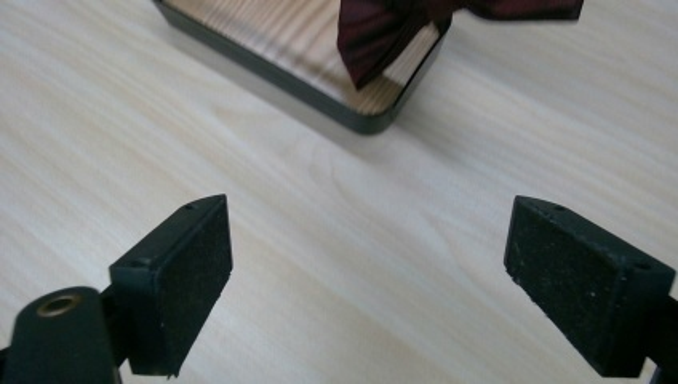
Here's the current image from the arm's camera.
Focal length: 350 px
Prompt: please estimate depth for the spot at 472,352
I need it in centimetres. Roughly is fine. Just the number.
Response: 20

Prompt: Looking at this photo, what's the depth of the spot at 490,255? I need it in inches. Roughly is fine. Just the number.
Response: 8

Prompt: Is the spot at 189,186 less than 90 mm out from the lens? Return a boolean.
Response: False

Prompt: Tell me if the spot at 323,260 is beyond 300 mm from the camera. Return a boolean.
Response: False

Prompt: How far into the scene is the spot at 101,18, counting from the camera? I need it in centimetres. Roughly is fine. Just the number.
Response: 27

